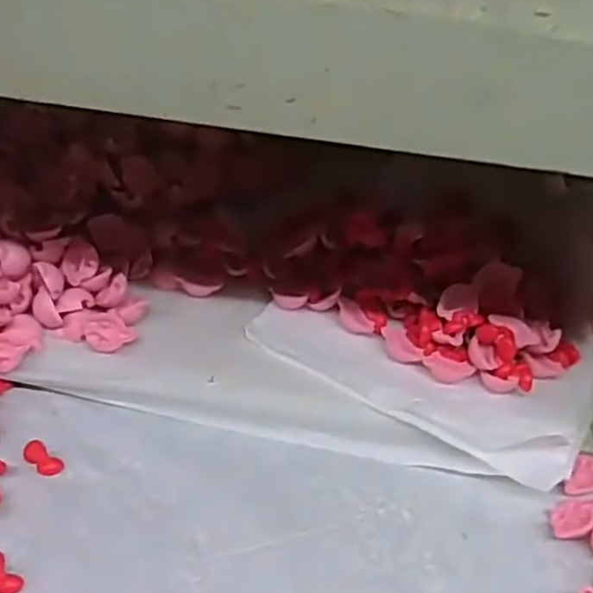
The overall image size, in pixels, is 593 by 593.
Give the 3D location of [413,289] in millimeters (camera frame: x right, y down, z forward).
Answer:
(89, -2, 543)

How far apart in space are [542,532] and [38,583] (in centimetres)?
33.6

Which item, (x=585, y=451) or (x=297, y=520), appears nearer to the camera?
(x=297, y=520)

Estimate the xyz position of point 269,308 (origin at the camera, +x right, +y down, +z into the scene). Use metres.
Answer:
(-0.022, 0.012, 0.552)

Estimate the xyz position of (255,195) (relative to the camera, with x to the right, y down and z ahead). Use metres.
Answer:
(-0.037, -0.083, 0.623)

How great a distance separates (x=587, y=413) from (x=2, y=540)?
0.419 metres

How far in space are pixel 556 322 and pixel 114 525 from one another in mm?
379

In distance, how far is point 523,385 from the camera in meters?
0.509

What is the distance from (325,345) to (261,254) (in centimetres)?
10.1

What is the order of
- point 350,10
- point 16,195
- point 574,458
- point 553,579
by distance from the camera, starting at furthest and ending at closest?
point 16,195 > point 574,458 > point 553,579 > point 350,10

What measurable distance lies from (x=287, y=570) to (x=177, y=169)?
0.348m

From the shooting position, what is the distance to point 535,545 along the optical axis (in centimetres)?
45.3

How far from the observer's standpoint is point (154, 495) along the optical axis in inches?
18.01

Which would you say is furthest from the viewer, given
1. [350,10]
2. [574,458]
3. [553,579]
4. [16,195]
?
[16,195]

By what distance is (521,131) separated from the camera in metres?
0.331

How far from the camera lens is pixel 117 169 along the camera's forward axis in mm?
577

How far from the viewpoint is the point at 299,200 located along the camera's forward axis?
0.627 metres

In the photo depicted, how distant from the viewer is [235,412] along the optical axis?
492mm

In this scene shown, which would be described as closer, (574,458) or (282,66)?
(282,66)

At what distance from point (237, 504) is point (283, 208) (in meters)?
0.277

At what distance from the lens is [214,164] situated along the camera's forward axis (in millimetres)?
617

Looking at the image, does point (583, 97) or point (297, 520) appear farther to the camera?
point (297, 520)

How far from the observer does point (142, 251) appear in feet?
1.852
